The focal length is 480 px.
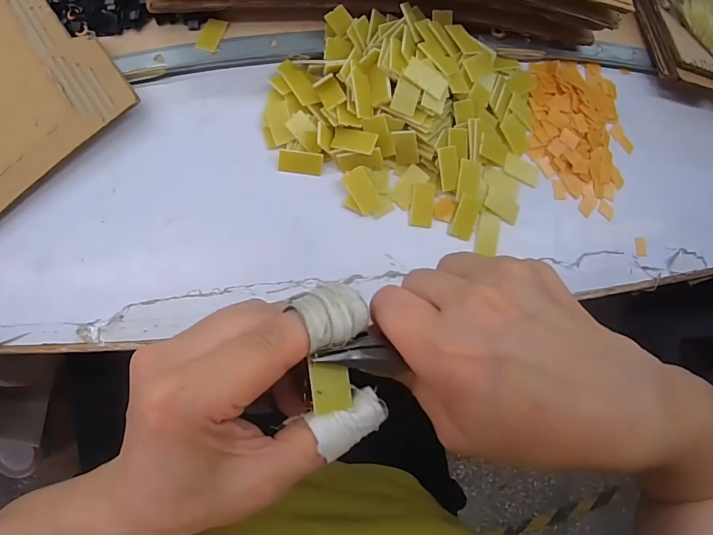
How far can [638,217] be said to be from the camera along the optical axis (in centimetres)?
34.3

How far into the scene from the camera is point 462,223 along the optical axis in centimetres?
31.5

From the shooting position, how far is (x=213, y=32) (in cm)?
30.0

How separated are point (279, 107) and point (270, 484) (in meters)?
0.23

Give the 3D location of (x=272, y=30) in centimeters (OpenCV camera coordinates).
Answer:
(-5.2, -16.9, 31.0)

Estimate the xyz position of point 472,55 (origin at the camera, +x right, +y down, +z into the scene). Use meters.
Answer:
(0.088, -0.143, 0.304)

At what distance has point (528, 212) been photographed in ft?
1.07

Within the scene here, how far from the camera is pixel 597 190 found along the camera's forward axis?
0.34m

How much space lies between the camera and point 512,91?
0.33m

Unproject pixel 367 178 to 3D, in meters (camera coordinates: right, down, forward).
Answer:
(0.008, -0.057, 0.305)

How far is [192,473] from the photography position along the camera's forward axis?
5.72 inches

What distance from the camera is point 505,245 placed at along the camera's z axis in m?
0.32

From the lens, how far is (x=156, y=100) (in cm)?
29.2

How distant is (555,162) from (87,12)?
0.37 metres
